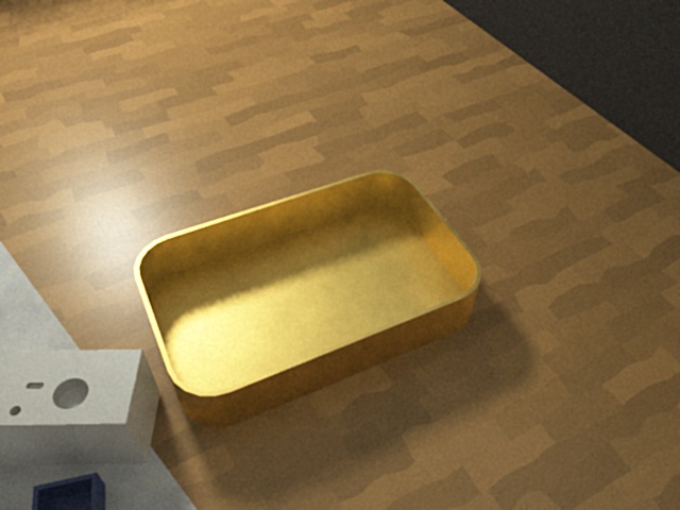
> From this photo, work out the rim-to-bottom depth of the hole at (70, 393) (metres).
0.011
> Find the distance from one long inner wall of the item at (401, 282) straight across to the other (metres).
0.159
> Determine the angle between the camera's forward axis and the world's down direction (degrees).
41
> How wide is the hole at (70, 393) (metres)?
0.023
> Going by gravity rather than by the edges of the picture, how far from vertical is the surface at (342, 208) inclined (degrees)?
0
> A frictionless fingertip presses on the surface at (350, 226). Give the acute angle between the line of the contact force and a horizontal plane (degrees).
90
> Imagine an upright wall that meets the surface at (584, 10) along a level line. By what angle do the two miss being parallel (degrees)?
0
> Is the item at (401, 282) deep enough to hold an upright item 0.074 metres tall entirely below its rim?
no
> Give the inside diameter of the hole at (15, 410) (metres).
0.007
